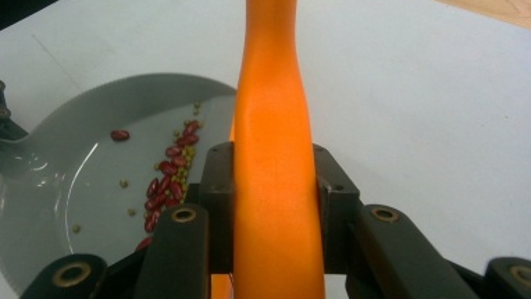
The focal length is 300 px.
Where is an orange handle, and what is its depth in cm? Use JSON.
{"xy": [278, 255], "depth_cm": 7.4}
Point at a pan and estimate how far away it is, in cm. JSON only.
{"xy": [68, 210], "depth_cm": 21.3}
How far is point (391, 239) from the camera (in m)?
0.06
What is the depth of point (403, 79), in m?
0.24
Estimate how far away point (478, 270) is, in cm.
16.0
